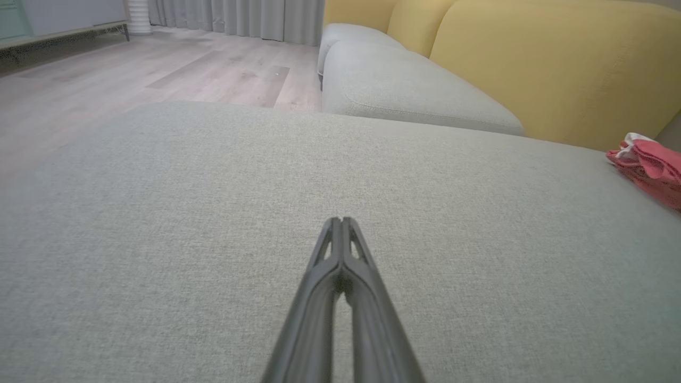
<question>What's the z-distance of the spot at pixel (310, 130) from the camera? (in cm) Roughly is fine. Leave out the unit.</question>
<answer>37</answer>
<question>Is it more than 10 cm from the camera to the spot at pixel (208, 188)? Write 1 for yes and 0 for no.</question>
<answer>1</answer>
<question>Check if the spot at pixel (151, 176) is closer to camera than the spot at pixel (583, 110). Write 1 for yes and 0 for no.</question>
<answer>1</answer>
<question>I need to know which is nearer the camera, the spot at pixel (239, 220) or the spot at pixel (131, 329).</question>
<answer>spot at pixel (131, 329)</answer>
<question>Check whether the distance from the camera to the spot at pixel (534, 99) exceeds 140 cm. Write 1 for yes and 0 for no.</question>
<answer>0</answer>
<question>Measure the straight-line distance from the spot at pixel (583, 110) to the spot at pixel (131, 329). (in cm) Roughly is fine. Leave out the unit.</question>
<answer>95</answer>
